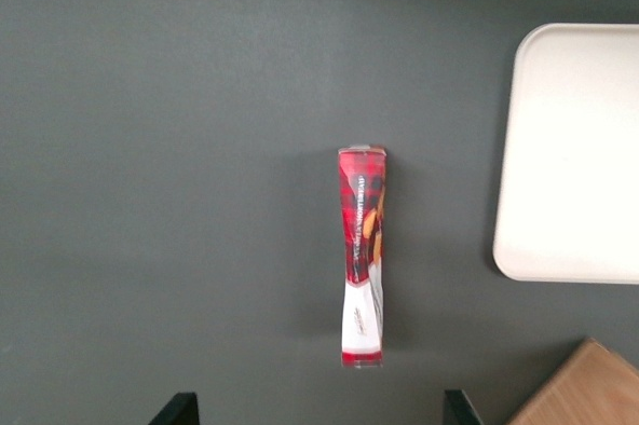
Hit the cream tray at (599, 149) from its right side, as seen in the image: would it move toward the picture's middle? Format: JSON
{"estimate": "yes"}
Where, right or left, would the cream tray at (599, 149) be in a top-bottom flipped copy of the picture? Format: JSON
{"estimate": "right"}
